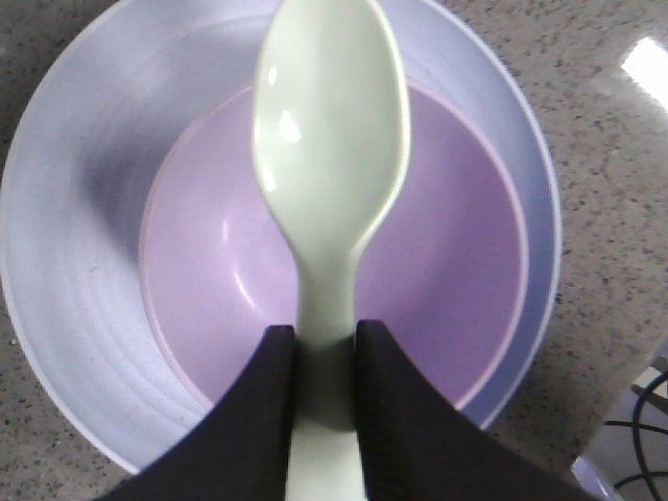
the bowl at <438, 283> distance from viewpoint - 210 millimeters
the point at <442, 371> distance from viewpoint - 184 millimeters
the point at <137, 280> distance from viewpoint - 215 millimeters
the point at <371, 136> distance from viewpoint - 128 millimeters
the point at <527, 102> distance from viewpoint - 244 millimeters
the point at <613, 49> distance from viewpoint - 249 millimeters
